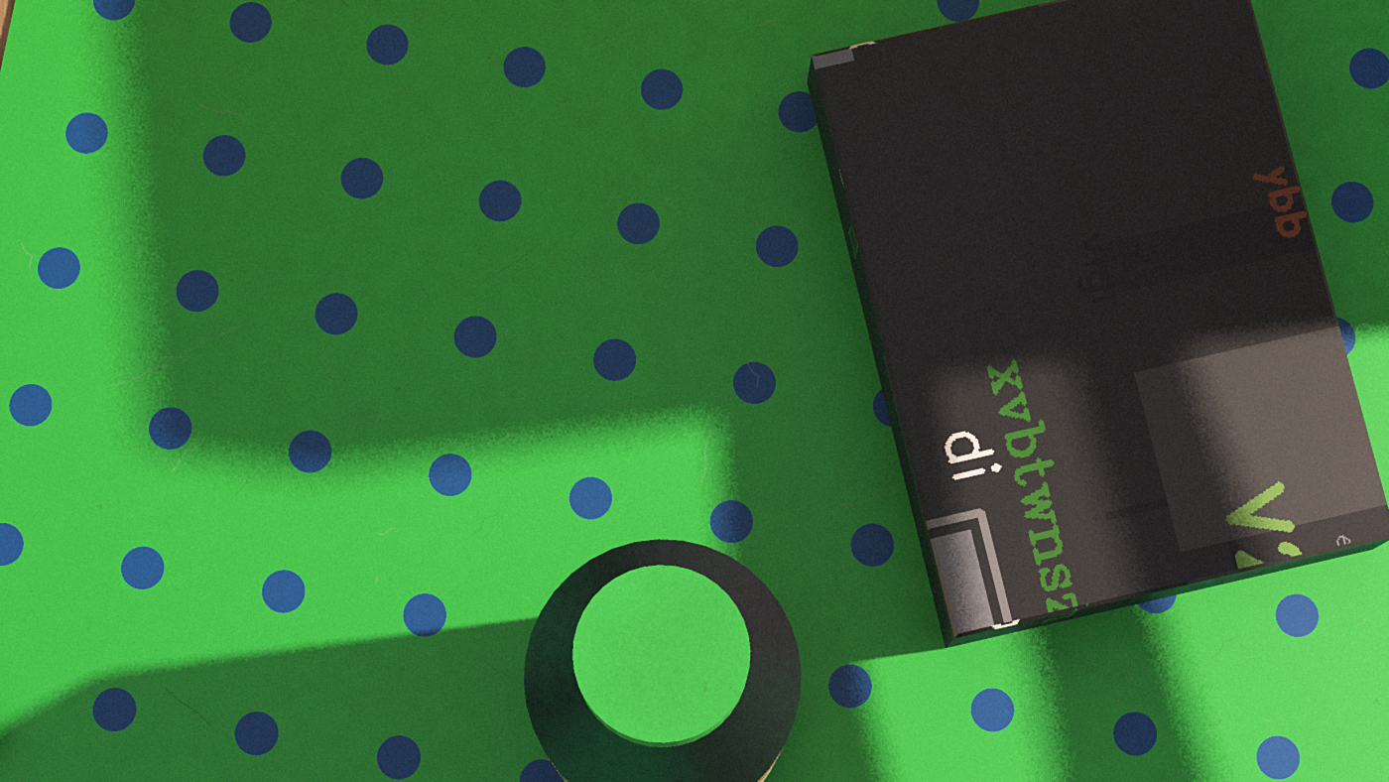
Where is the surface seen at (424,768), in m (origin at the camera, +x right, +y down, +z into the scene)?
(-0.059, 0.082, 0.685)

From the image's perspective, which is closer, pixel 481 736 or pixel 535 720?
pixel 535 720

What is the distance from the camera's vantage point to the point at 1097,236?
681 millimetres

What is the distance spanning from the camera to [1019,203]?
0.682 m

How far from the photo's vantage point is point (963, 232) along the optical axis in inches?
26.82

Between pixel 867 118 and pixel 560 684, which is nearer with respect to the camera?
pixel 560 684

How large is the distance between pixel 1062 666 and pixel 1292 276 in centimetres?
9.8

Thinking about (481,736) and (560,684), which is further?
(481,736)

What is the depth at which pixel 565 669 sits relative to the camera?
0.559 meters

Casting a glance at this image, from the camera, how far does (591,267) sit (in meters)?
0.705

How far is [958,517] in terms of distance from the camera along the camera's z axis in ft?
2.200

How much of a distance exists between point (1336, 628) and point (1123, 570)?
0.186 ft

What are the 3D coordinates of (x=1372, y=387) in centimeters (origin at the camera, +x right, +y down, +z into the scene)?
(15.1, -0.1, 70.1)

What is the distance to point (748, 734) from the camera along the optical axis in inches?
22.12

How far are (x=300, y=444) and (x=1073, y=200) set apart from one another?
178 mm

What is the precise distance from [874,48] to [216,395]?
0.539 ft

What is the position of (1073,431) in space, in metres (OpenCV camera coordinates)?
(0.081, 0.009, 0.674)

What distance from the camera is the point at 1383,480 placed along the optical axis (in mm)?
697

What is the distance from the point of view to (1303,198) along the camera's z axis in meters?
0.683

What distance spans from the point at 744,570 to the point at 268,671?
152 millimetres

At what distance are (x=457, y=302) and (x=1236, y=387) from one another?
17.2 centimetres
